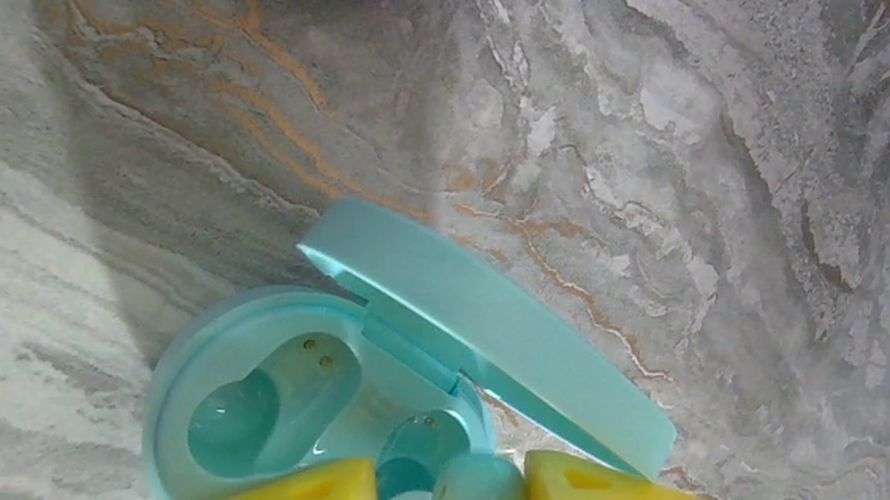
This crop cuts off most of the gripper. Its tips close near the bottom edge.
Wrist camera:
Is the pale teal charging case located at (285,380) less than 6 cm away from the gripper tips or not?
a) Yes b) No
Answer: a)
